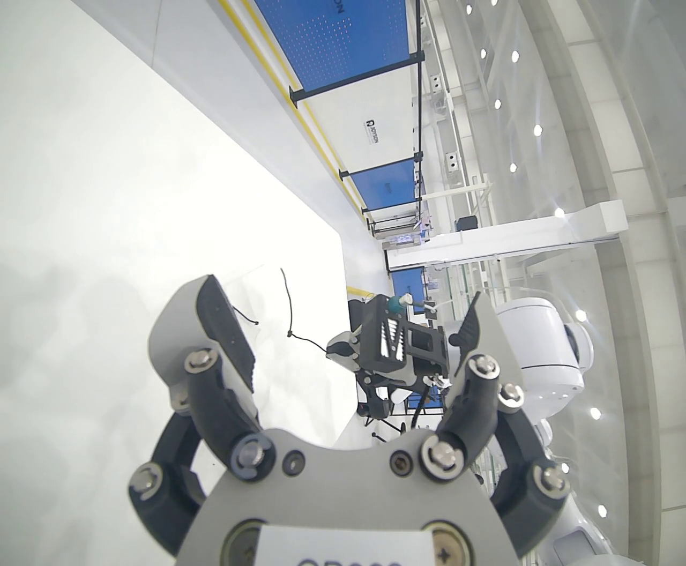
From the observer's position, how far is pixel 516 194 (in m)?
4.864

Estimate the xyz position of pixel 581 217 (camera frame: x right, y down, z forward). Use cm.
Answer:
(359.7, -101.0, 378.8)

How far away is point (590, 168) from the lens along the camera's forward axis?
3.627 meters

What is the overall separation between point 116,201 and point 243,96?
1730 mm

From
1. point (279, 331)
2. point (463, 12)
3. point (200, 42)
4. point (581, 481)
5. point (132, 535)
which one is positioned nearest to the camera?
point (132, 535)

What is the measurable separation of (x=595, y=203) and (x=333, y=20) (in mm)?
4440

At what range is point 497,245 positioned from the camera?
454.6 cm

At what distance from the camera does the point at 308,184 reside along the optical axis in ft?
7.899

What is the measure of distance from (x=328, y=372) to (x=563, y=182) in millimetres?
5173

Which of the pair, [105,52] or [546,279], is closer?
[105,52]

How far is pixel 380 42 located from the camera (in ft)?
5.714

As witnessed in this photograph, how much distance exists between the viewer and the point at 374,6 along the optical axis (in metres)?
1.499

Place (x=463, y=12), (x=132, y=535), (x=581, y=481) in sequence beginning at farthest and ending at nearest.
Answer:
(x=463, y=12), (x=581, y=481), (x=132, y=535)

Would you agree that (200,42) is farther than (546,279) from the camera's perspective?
No

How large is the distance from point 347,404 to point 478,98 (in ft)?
21.031

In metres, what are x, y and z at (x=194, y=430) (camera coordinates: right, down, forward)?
(-0.047, 0.045, 0.075)

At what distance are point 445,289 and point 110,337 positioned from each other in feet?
19.947

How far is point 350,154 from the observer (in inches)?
119.85

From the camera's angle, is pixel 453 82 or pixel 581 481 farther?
pixel 453 82

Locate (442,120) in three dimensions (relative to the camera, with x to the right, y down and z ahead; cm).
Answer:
(182.3, -316.6, 489.6)

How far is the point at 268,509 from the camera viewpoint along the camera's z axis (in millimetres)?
51

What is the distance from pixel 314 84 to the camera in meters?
2.087

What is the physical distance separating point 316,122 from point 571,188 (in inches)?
159.61
